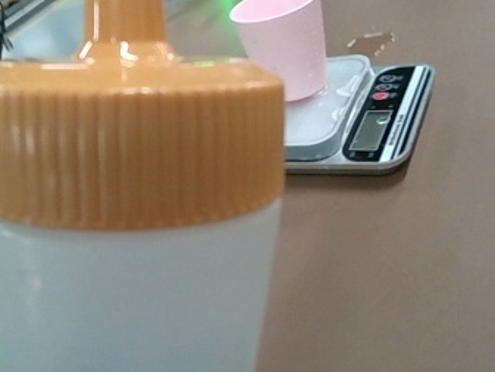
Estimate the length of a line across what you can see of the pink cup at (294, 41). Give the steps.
Physical size ≈ 6.5 cm
Edge pixels: (245, 47), (323, 38)
Size in pixels = √((323 - 245)² + (47 - 38)²) = 79 px
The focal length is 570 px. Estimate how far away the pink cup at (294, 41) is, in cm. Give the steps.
Depth = focal length × physical size / size in pixels = 570 × 6.5 / 79 = 46.9 cm
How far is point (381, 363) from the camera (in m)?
0.31
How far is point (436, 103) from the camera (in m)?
0.49
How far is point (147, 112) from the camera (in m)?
0.07
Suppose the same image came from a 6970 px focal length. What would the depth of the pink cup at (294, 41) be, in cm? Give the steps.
Depth = focal length × physical size / size in pixels = 6970 × 6.5 / 79 = 573.5 cm
